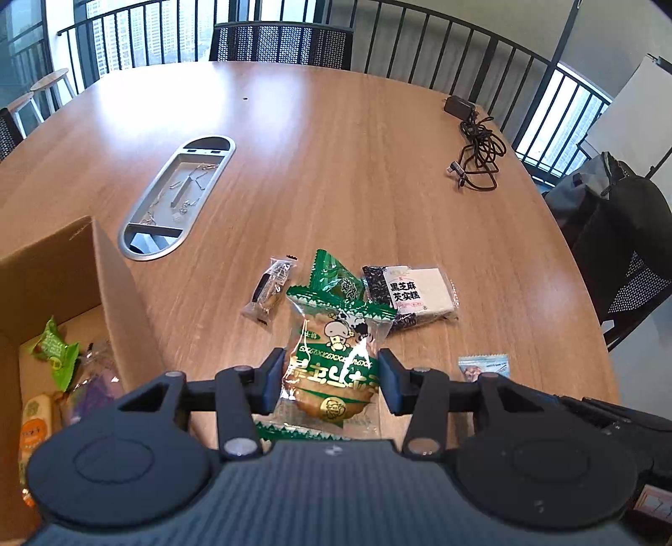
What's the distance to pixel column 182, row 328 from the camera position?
~24.7cm

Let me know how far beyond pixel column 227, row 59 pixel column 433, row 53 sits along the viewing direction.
~41.8cm

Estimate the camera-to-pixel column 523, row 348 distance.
~28.4cm

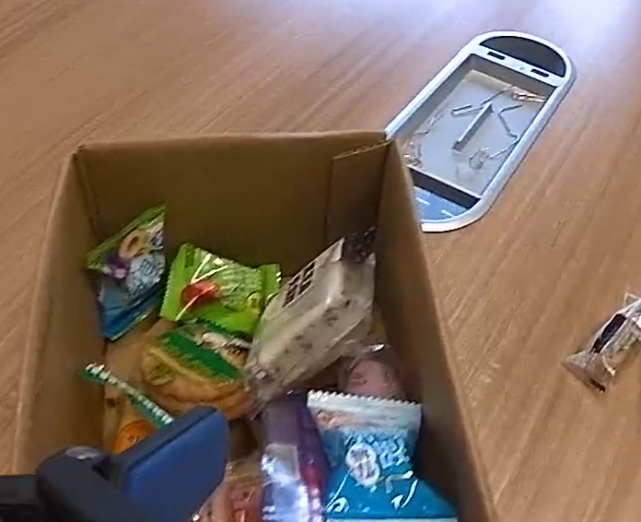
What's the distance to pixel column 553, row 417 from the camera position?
~32.6cm

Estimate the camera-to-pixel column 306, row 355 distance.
~28.1cm

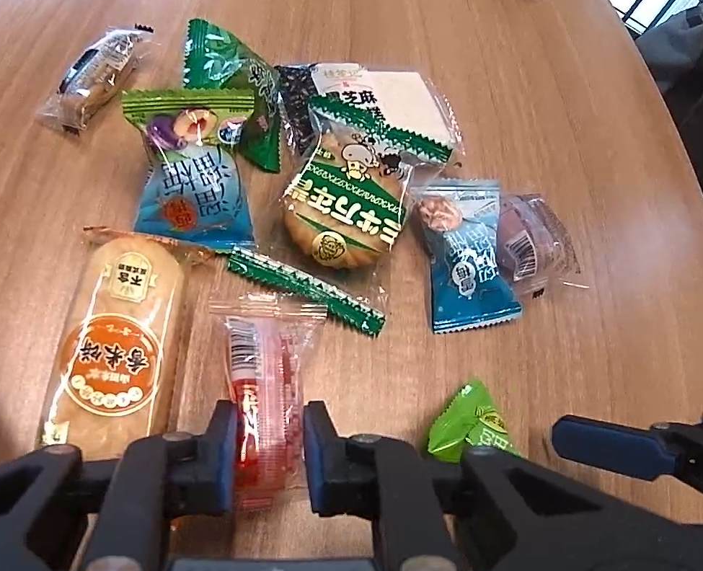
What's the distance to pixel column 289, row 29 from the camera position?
~28.2cm

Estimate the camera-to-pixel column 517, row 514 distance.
~7.5cm

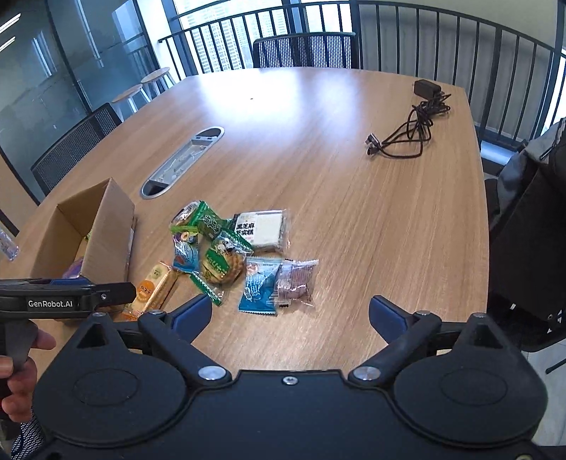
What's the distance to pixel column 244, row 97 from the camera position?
~69.6cm

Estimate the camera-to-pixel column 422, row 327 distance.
~7.8cm

